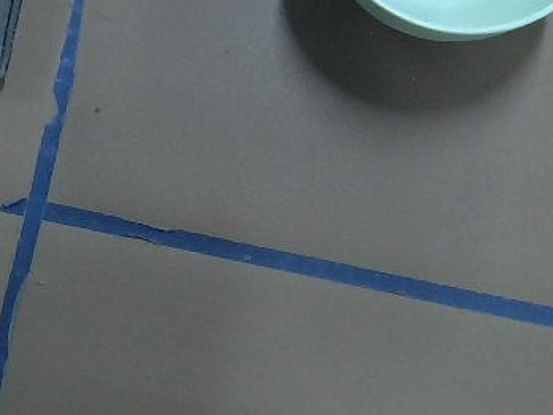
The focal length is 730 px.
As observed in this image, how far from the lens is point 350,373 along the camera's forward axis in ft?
1.222

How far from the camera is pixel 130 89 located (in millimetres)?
381

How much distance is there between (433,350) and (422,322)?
15 mm

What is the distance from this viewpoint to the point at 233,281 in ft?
1.228

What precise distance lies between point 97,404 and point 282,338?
3.97 inches

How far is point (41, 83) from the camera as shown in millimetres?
378

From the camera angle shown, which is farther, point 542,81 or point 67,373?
point 542,81

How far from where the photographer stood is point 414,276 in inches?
14.93

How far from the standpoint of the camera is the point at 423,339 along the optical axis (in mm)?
376

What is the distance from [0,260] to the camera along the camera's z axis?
36.8cm

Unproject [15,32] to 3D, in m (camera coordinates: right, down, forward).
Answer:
(-0.138, -0.092, 0.379)

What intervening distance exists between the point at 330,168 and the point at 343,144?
0.014m

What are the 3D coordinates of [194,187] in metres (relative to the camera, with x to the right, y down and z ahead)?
(-0.043, -0.010, 0.378)

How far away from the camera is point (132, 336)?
0.368 meters

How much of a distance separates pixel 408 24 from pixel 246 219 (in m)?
0.121

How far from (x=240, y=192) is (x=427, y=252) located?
0.100m

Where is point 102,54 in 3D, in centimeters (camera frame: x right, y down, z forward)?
(-9.1, -8.0, 38.2)

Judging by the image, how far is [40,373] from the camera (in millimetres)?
364

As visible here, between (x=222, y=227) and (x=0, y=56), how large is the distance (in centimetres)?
14.4
